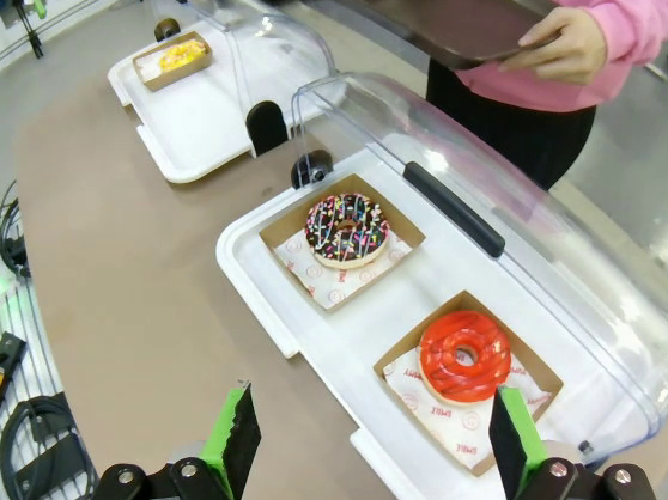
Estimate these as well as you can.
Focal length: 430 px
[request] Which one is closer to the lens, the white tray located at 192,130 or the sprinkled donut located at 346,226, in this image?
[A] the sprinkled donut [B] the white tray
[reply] [A] the sprinkled donut
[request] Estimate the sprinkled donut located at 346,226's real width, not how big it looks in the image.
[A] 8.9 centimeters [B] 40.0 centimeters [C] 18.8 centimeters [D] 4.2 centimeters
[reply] [A] 8.9 centimeters
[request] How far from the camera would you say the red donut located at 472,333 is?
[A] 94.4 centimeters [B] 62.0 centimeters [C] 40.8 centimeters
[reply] [C] 40.8 centimeters
